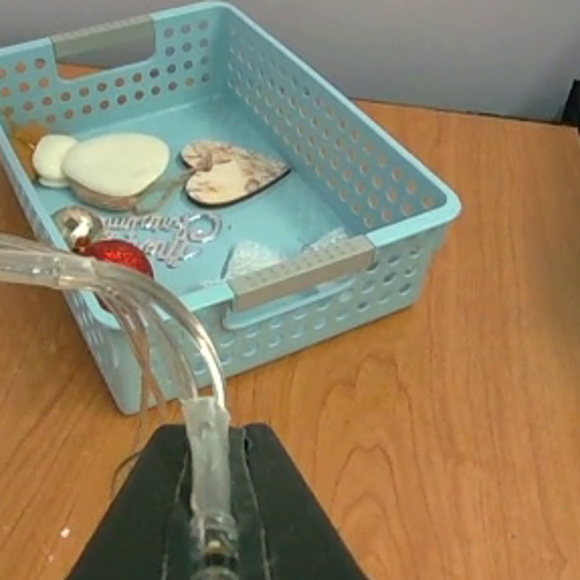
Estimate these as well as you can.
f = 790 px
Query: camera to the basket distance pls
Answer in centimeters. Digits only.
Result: 65.0
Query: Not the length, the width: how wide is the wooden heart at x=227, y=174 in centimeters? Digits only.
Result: 6.9
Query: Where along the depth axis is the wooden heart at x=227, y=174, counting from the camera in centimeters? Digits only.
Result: 57.1
